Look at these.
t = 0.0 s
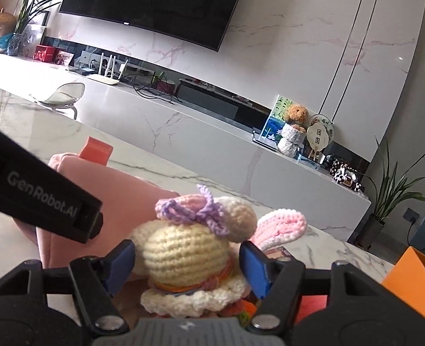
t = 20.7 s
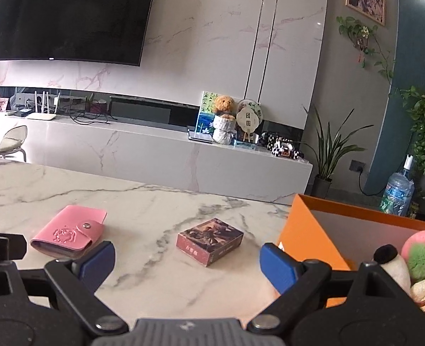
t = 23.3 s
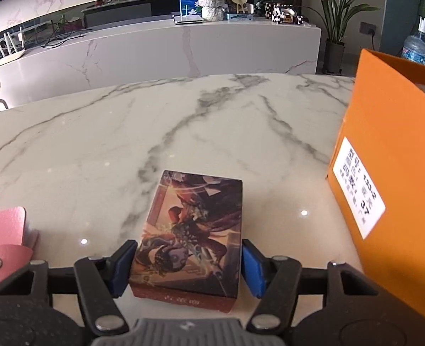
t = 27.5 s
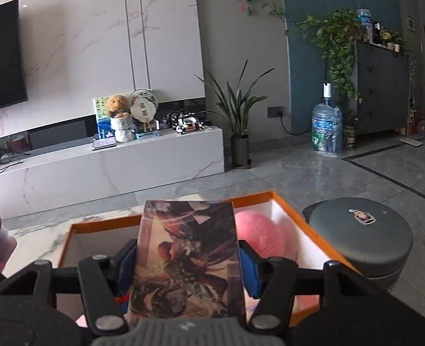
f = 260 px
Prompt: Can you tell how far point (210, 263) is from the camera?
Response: 0.12 m

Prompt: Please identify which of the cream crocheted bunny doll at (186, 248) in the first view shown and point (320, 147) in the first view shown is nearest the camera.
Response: the cream crocheted bunny doll at (186, 248) in the first view shown

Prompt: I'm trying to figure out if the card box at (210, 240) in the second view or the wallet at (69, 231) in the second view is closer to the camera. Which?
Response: the wallet

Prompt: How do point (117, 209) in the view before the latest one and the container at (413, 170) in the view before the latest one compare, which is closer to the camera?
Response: the container at (413, 170) in the view before the latest one

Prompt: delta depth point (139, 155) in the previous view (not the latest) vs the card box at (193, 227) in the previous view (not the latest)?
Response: 0.11 m

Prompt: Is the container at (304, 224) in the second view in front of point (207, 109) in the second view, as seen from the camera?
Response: yes

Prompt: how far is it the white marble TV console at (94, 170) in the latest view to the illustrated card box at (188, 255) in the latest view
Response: 1.50 m

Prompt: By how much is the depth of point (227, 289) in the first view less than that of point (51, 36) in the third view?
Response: 1.10 m

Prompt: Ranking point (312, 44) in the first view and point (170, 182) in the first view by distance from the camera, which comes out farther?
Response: point (312, 44) in the first view

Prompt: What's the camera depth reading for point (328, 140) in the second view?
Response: 1.77 m

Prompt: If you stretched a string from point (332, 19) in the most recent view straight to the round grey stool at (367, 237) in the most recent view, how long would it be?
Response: 2.19 m

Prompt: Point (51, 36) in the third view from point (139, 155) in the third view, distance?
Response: 1.54 m

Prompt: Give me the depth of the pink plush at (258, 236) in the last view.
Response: 0.29 m

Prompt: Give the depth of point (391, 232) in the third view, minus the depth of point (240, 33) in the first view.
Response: -1.32 m

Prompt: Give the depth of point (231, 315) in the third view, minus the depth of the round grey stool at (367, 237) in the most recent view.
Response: -0.31 m

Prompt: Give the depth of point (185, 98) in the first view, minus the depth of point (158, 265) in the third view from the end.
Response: 1.33 m

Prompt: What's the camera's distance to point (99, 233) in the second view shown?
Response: 0.32 m

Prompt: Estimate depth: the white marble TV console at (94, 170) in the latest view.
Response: 1.46 m

